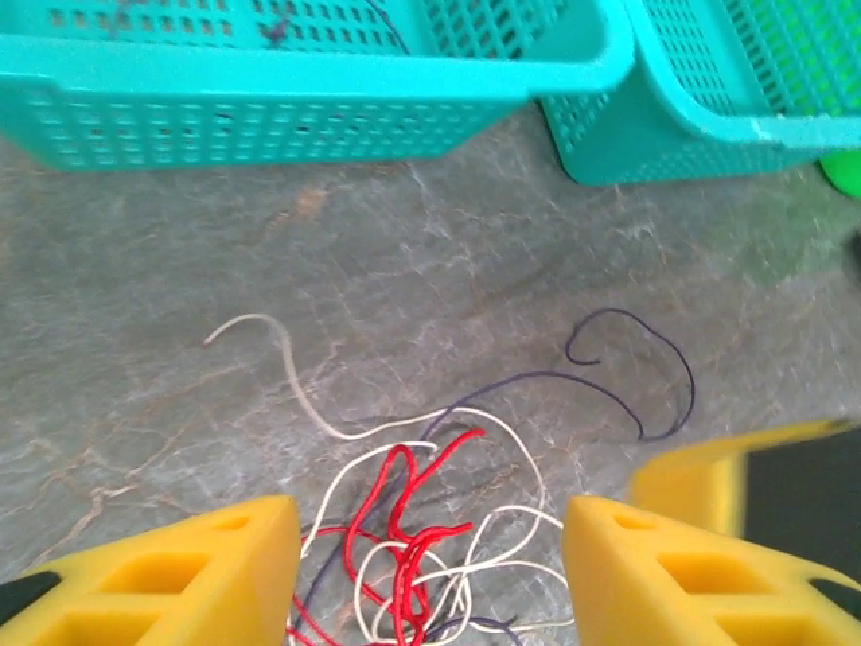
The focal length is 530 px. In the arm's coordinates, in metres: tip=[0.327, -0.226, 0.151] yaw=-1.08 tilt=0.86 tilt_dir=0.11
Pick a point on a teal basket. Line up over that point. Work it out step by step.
Teal basket: pixel (740, 86)
Going straight down, the gripper lands at: (300, 513)
Error right in the picture ~ 0.307 m
Error up in the picture ~ 0.304 m
Picture right, in the arm's axes = (cos(yaw), sin(yaw)) = (cos(-1.08), sin(-1.08)) = (0.471, -0.882)
Picture up, in the arm's axes = (-sin(yaw), cos(yaw)) = (0.882, 0.471)
Move = error right * picture right + error up * picture up = 0.307 * (0.471, -0.882) + 0.304 * (0.882, 0.471) = (0.413, -0.128) m
New position = tip + move = (0.327, -0.226) + (0.413, -0.128) = (0.740, -0.354) m
Distance to move = sqrt(0.413**2 + (-0.128)**2) = 0.432 m
Lined up to begin with (within 0.02 m)? 0.432 >= 0.02, so no
